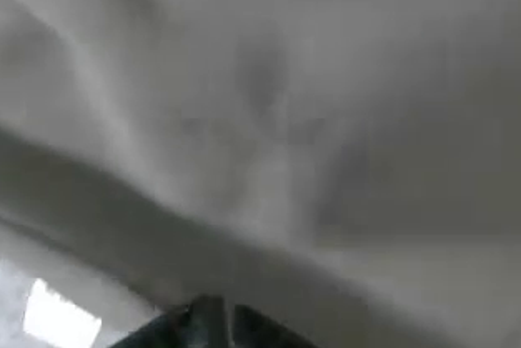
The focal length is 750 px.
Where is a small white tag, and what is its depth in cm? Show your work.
Pixel: (64, 320)
Edge pixels: (27, 302), (91, 344)
Size in pixels = sqrt((91 - 27)**2 + (344 - 302)**2) = 77 px
Real size ~ 1.7 cm
Distance from the camera = focal length * real size / size in pixels = 750 * 1.7 / 77 = 16.6 cm
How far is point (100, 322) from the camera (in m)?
0.17
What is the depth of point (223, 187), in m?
0.14
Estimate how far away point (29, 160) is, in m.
0.14
